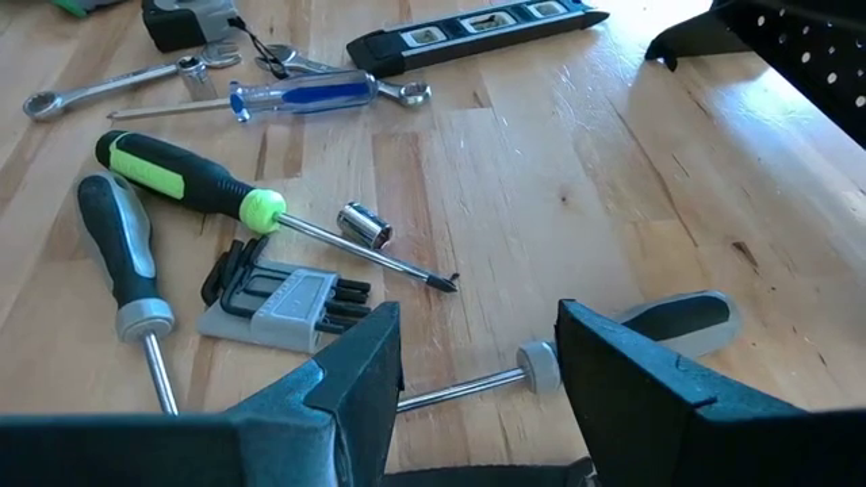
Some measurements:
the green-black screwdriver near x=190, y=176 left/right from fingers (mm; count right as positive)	-142
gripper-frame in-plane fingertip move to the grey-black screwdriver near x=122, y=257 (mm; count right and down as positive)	-159, 21
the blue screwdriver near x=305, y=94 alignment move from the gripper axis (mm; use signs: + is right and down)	-101, -47
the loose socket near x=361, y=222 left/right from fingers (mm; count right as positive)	-52
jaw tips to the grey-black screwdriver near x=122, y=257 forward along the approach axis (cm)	9.0
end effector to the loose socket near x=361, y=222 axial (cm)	12.1
